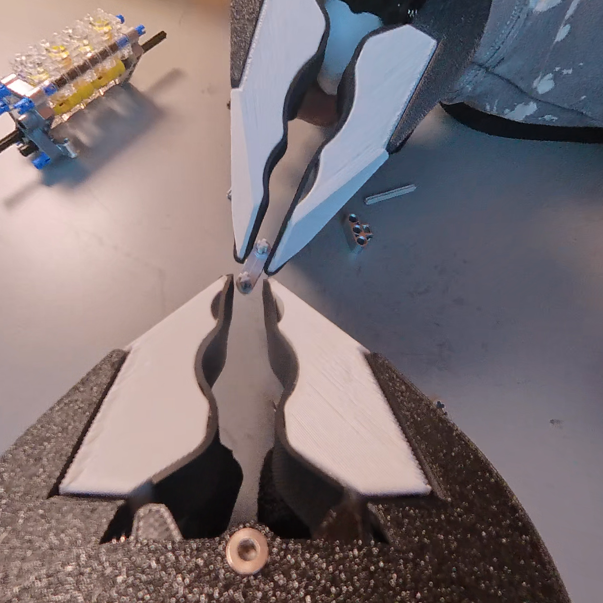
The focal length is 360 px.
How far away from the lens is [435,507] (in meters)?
0.064

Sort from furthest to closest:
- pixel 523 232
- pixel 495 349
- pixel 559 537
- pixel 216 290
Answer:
pixel 523 232 > pixel 495 349 > pixel 559 537 > pixel 216 290

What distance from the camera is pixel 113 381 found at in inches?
3.14

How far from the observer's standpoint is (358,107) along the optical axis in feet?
0.476

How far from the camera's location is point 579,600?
0.551ft

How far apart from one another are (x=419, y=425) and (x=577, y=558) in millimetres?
165

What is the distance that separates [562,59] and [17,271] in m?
0.351

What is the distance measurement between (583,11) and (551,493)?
0.274 meters

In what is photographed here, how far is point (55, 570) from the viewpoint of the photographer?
4.3 cm

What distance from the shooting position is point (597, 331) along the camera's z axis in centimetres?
24.4

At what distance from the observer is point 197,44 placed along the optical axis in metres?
0.276

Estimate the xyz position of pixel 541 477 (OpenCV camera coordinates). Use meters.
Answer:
(0.114, 0.087, 0.190)

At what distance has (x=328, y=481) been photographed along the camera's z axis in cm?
6.6

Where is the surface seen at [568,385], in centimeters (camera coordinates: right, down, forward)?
(14.3, 4.8, 22.0)

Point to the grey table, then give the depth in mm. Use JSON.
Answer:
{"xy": [476, 310], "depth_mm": 229}

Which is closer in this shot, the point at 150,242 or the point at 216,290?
the point at 216,290

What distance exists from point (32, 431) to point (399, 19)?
0.185 meters

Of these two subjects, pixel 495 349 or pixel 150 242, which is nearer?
pixel 150 242
